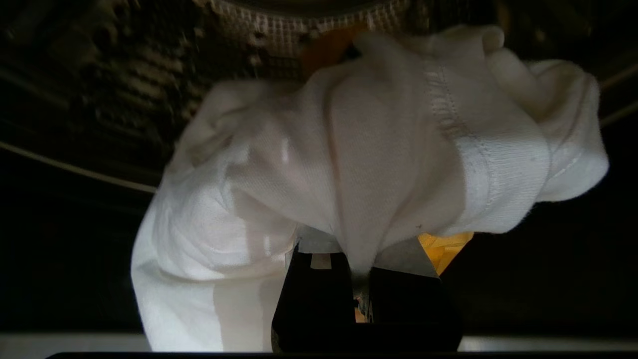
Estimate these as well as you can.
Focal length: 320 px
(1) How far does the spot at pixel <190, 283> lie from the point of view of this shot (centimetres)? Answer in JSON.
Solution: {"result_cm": 11.8}
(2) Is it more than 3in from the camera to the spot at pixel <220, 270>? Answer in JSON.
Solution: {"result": true}
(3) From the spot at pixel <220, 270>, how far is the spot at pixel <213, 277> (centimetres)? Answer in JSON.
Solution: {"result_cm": 0.6}
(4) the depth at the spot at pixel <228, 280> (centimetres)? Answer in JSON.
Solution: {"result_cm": 11.5}
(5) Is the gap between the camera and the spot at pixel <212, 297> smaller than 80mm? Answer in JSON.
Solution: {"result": false}
